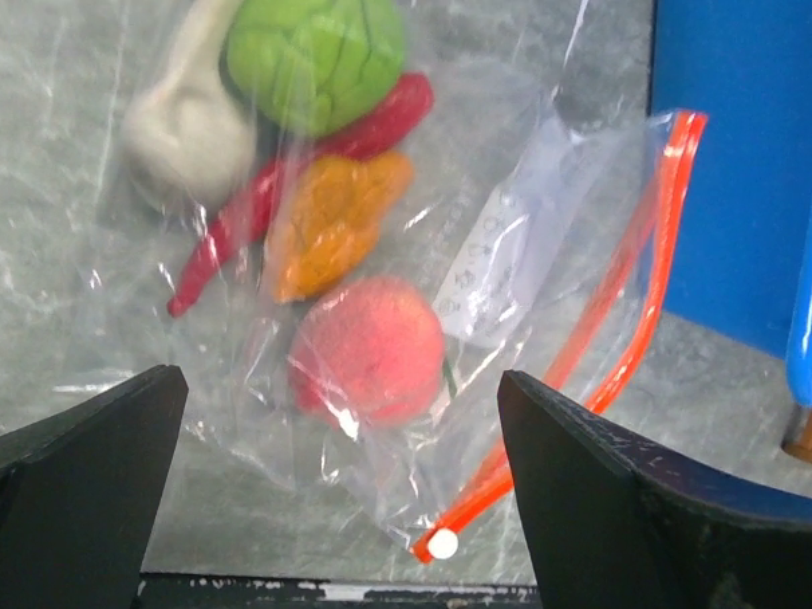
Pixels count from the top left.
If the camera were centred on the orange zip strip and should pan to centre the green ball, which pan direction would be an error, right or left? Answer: right
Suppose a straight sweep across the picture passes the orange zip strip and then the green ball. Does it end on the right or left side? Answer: left
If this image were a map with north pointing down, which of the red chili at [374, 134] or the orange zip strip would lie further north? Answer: the orange zip strip
